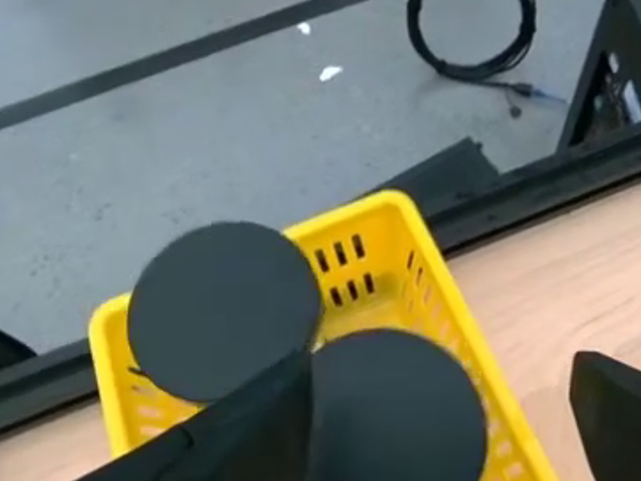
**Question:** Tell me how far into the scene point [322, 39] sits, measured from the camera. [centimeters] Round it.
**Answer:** 149 cm.

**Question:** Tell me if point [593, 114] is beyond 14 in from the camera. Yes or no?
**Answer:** Yes.

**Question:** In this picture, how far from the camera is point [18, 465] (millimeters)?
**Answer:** 231 mm.

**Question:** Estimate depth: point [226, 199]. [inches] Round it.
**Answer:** 51 in.

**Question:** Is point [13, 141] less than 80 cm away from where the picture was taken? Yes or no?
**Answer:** No.

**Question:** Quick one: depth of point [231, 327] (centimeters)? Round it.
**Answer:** 12 cm.

